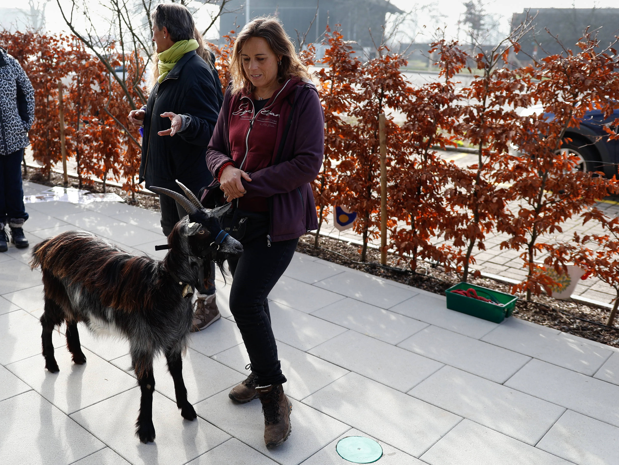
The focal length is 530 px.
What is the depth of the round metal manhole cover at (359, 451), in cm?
253.7
